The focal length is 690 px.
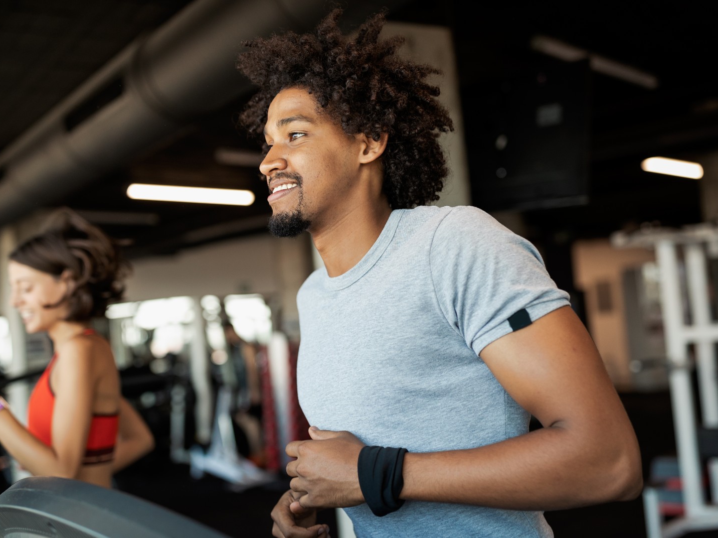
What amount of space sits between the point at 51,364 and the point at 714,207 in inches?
281

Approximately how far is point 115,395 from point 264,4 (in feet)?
5.10

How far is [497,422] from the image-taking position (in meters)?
0.90

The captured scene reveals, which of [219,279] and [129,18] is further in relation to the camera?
[219,279]

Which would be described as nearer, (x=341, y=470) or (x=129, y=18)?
(x=341, y=470)

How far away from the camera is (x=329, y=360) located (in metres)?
1.03

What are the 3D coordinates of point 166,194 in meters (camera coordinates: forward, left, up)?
(7.80, 2.22, 0.87)

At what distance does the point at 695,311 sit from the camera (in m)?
4.52

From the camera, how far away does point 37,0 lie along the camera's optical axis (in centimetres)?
394

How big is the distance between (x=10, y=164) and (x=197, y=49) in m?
3.71

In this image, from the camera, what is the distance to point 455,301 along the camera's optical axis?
86 centimetres

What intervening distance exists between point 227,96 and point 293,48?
2.37 m

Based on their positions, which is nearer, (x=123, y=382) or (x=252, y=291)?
(x=123, y=382)

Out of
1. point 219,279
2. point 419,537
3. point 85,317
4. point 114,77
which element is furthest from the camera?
point 219,279

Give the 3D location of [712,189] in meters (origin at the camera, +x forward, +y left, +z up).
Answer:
(7.34, -3.66, 0.82)

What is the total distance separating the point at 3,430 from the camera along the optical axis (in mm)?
1525

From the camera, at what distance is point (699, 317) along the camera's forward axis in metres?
4.49

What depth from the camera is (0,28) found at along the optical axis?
425cm

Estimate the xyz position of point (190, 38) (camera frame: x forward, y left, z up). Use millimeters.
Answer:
(3137, 779, 1070)

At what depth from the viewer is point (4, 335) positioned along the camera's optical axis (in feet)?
29.3

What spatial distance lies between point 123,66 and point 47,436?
2986mm

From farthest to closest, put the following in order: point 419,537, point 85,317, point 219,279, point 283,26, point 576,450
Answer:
point 219,279 → point 283,26 → point 85,317 → point 419,537 → point 576,450

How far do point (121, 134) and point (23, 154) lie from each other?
2.09m
